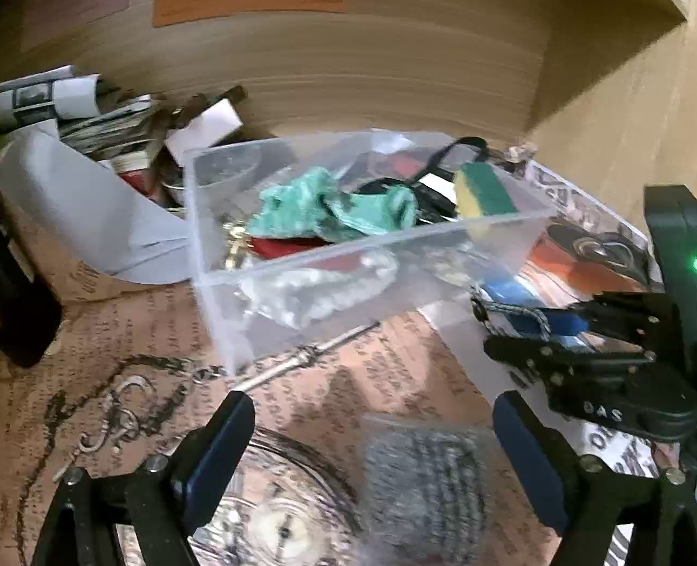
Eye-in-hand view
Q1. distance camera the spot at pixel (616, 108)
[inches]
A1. The depth is 10.7 in.

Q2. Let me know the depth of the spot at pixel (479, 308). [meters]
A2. The spot at pixel (479, 308) sits about 0.214 m away.

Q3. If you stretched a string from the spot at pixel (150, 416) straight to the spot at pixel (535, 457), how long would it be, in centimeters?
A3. Around 18.7 cm.

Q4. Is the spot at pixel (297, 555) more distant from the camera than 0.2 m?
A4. no

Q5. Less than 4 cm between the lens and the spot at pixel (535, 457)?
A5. no

